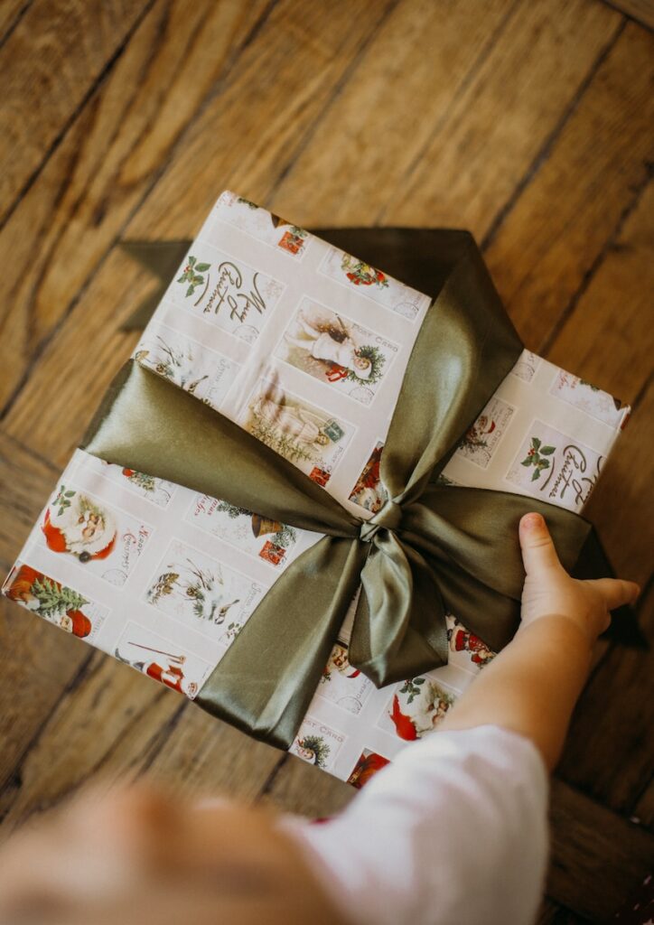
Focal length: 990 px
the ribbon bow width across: 22.6 cm
